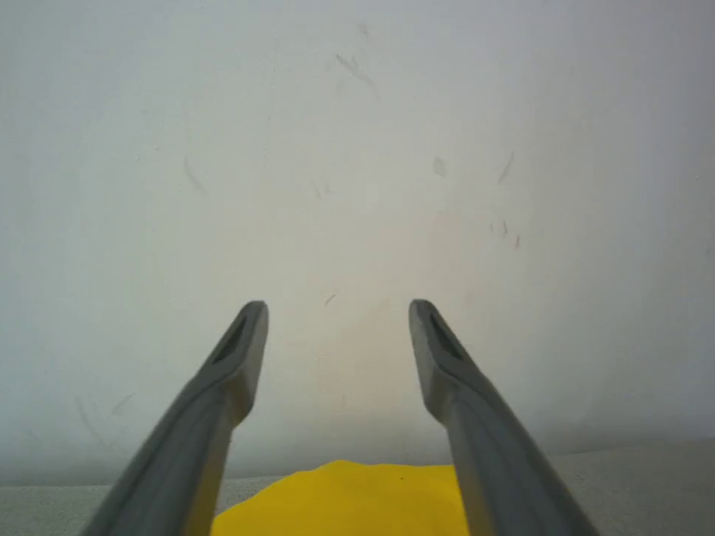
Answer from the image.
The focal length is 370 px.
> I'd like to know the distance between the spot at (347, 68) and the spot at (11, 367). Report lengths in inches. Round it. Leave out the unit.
16
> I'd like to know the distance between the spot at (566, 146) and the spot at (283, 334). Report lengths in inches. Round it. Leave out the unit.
12
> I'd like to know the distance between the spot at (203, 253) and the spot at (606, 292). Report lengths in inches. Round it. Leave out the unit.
16
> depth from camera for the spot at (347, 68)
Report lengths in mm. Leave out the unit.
278
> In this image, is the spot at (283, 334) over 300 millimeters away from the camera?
Yes.
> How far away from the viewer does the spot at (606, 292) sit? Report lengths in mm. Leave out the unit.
385
